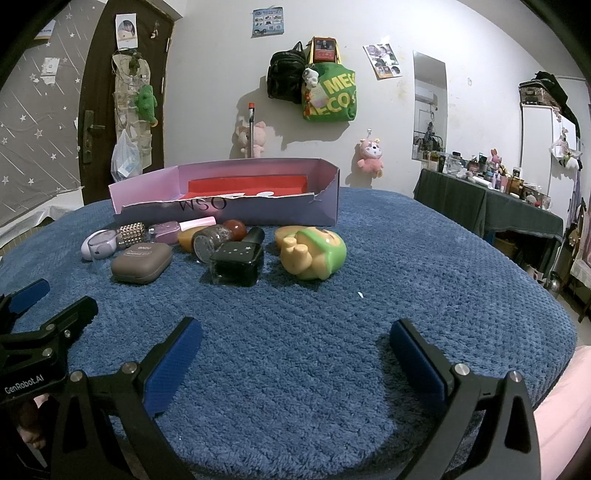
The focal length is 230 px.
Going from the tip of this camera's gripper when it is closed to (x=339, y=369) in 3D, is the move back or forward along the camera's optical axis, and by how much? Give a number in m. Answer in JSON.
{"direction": "back", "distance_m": 0.036}

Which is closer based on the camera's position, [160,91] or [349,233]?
[349,233]

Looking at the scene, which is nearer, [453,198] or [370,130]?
[453,198]

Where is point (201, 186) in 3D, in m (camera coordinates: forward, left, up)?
(0.433, 0.200, 0.148)

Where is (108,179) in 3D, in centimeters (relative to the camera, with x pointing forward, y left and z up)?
(79.7, 94.3, 38.7)

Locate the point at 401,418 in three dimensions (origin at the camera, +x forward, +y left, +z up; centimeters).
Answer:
(6.7, -4.3, -6.6)

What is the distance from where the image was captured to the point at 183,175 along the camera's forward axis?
0.43 meters

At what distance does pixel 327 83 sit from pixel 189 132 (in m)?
0.95

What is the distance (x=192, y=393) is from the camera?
0.254ft

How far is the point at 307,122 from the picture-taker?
1245mm

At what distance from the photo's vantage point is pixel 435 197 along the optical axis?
1189mm

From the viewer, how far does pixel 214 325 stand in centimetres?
11.7

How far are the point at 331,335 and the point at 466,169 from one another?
1.71 meters

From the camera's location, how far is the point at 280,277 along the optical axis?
16.4cm

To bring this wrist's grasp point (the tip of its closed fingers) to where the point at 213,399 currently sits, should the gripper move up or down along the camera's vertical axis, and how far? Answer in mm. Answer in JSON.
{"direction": "down", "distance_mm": 24}

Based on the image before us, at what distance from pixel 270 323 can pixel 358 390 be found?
0.198 ft

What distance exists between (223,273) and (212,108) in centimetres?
151.0

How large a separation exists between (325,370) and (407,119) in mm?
1655

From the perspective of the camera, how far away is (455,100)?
1079 millimetres

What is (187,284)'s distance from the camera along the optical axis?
15.2 cm

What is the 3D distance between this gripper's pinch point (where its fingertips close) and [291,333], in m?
0.02

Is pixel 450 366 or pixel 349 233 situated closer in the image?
pixel 450 366

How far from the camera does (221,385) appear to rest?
8.4cm

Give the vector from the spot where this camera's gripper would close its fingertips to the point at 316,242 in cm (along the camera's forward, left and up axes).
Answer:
(1.7, -1.2, 4.5)

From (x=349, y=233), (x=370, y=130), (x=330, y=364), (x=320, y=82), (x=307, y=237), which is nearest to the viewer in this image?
(x=330, y=364)

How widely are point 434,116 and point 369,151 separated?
649 mm

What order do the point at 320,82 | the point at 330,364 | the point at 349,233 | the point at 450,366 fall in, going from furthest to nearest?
the point at 320,82 > the point at 349,233 > the point at 330,364 > the point at 450,366
